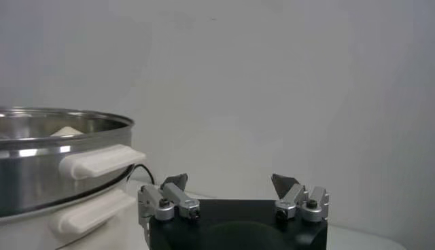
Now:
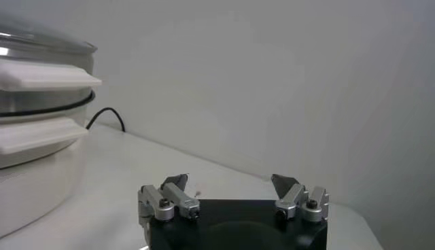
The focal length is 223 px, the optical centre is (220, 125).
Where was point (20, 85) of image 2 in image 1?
[91, 175]
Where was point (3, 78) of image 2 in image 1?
[78, 171]
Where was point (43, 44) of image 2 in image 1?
[100, 134]
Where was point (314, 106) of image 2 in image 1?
[332, 141]
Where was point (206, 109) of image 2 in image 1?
[229, 156]
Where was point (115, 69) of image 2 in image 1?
[143, 128]
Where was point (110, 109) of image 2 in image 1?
[141, 166]
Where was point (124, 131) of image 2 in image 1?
[154, 184]
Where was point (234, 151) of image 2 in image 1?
[262, 192]
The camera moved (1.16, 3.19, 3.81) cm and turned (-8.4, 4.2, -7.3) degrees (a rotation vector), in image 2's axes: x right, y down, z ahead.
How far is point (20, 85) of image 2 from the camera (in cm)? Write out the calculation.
Match in image 1: (91, 175)
Lens distortion: small
Corrected for the turn = (91, 175) rotated by (8.4, -4.2, 7.3) degrees = (67, 125)
Parallax in x = 67 − 20 = 47 px
Pixels from centre = 67 − 220 = -153 px
Depth = (focal length × move right − pixels from centre × move ahead) ÷ parallax = (223 × 1.16 − (-153) × 3.81) ÷ 47 = (258.68 − (-582.93)) ÷ 47 = 841.61 ÷ 47 = 17.9 cm
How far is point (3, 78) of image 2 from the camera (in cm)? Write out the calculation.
Match in image 1: (78, 171)
Lens distortion: small
Corrected for the turn = (78, 171) rotated by (8.4, -4.2, 7.3) degrees = (53, 119)
Parallax in x = 53 − 3 = 50 px
Pixels from centre = 53 − 220 = -167 px
Depth = (focal length × move right − pixels from centre × move ahead) ÷ parallax = (223 × 1.16 − (-167) × 3.81) ÷ 50 = (258.68 − (-636.27)) ÷ 50 = 894.95 ÷ 50 = 17.9 cm
